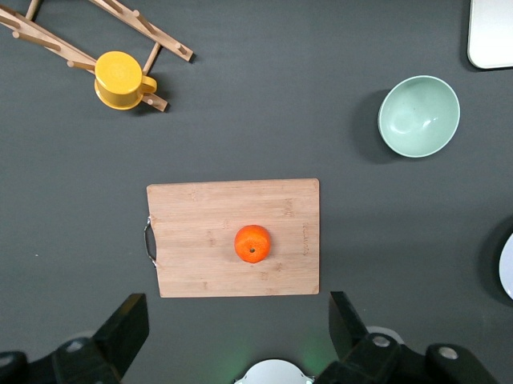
Is the orange less than 53 centimetres away from the gripper tips or not? Answer yes or no.

yes

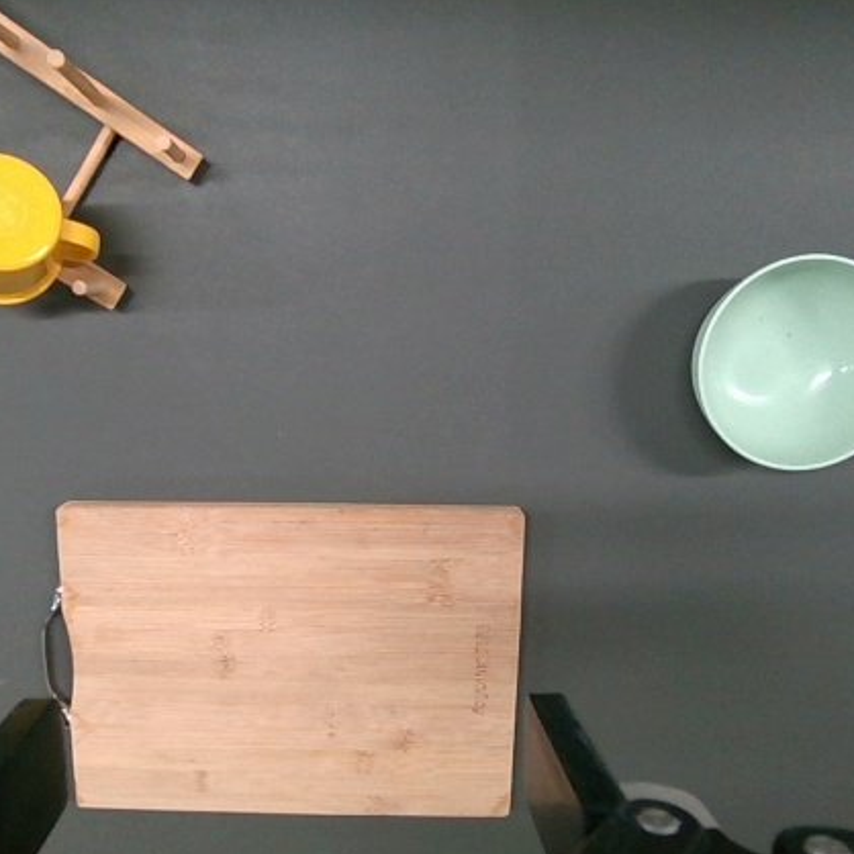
Is the wooden cutting board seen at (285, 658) less than 90 centimetres away from the gripper tips or not? Answer yes or no.

yes

